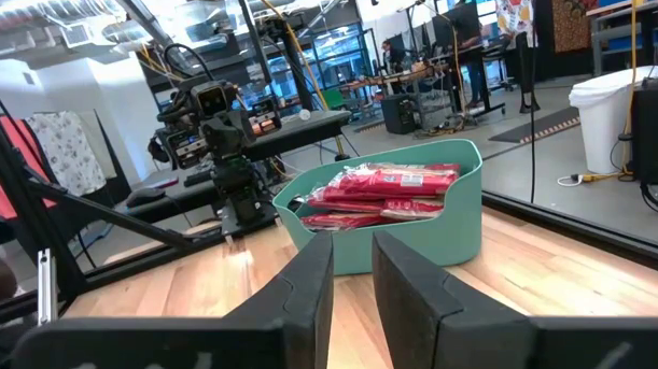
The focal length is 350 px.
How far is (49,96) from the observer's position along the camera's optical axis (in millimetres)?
4124

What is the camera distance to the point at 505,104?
4.464 metres

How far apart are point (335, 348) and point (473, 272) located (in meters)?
0.185

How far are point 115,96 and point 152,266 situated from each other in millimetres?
4742

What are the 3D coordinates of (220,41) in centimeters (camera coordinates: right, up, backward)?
(-141.6, 186.5, -450.2)

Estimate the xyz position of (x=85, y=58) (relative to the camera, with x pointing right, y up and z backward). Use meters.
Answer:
(-3.054, 1.582, -4.292)

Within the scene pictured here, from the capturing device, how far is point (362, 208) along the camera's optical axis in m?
0.461

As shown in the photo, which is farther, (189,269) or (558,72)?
(558,72)

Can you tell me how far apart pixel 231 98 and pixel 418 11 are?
4796 mm

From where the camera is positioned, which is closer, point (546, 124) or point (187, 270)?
point (187, 270)

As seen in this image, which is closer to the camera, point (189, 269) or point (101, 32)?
point (189, 269)

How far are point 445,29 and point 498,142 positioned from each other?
1.605m

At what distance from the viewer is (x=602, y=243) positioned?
1.289ft

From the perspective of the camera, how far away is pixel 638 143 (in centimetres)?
185.9

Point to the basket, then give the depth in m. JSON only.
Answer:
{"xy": [433, 230], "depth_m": 0.408}

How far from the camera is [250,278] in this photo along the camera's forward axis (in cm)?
54.7

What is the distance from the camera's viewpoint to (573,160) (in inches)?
100.78

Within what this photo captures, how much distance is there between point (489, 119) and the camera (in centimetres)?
435.1
